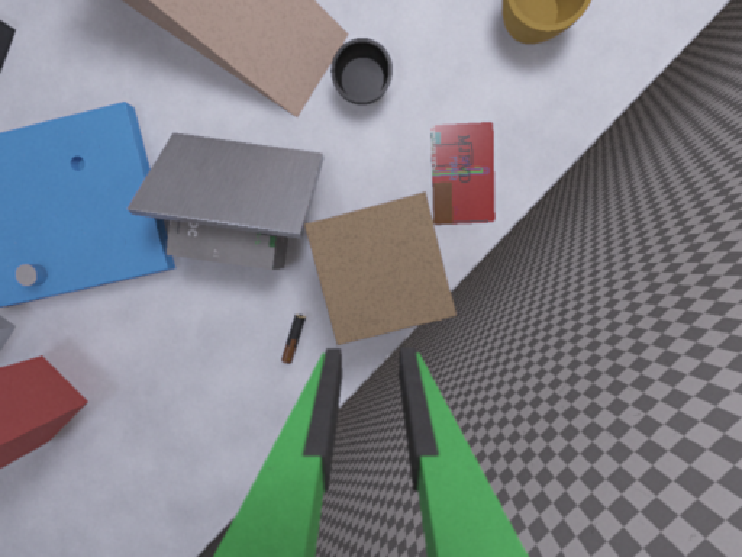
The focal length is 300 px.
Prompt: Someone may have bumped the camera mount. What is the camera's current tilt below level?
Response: 86°

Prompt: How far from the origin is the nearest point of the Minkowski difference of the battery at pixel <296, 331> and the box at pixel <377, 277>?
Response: 32mm

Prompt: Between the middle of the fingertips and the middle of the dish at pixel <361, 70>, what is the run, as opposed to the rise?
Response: 192mm

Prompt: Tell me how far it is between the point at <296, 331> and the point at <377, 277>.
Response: 102mm

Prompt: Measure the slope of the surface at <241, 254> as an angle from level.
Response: 0°

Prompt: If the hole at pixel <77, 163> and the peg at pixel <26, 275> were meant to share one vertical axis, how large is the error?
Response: 105mm

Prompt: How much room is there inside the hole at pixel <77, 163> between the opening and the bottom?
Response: 7mm

